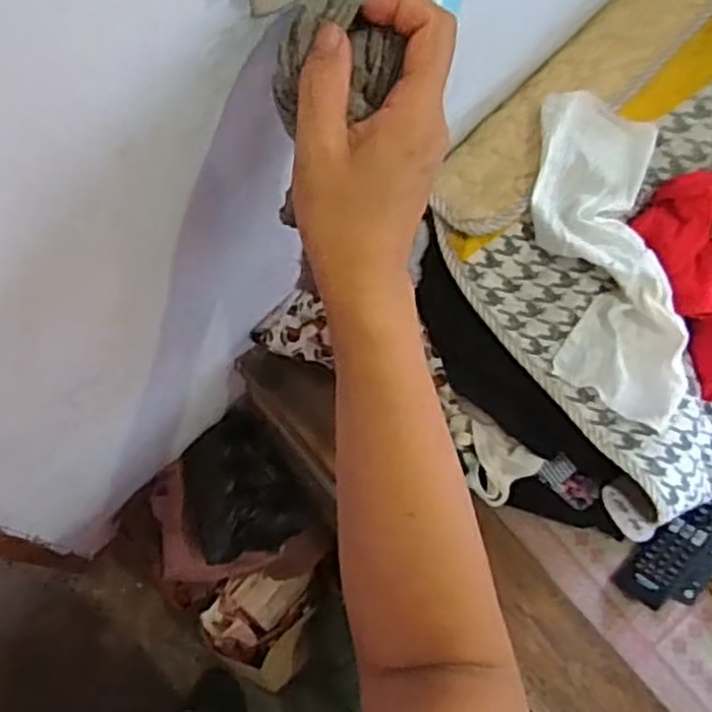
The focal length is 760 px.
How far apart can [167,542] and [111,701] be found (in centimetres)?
47.4

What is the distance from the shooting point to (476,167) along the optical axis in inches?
30.82

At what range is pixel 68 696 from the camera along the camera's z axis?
1269mm

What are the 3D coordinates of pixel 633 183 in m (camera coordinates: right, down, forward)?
(0.255, -0.162, 0.751)

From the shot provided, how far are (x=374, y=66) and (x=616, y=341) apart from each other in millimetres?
455

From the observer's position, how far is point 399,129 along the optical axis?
356 millimetres

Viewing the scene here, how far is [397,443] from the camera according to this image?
1.308 feet

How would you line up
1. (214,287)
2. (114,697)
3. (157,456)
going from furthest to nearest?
(114,697) > (157,456) > (214,287)

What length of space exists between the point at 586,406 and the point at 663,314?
11.1 cm

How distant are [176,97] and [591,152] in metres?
0.478

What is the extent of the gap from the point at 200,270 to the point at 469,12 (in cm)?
32.0

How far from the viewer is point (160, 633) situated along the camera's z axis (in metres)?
1.324

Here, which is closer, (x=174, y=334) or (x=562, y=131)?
(x=174, y=334)

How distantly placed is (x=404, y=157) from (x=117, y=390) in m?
0.403

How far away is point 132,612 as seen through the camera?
132.6cm

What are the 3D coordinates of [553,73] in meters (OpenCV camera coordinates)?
(0.190, -0.279, 0.786)

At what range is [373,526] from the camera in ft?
1.349

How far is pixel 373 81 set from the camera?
383mm

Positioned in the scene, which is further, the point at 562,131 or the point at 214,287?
the point at 562,131

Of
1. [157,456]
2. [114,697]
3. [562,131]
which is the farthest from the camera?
[114,697]

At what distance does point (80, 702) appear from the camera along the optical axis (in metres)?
1.272

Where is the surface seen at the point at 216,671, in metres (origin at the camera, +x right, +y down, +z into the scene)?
(-0.257, 0.567, 1.322)
